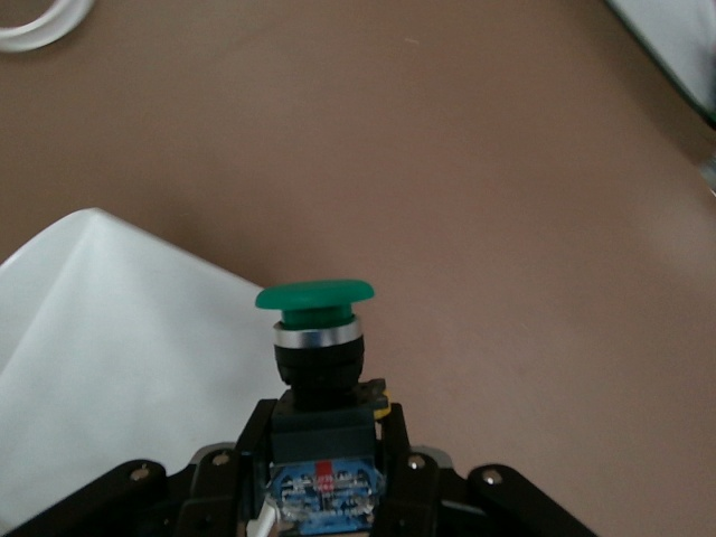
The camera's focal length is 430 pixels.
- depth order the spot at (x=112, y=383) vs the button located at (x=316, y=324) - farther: spot at (x=112, y=383)
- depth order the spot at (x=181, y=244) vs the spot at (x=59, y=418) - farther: spot at (x=181, y=244)
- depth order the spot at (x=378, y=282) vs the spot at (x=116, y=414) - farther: spot at (x=378, y=282)
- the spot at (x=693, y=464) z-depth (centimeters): 39.7
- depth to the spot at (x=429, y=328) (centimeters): 42.1
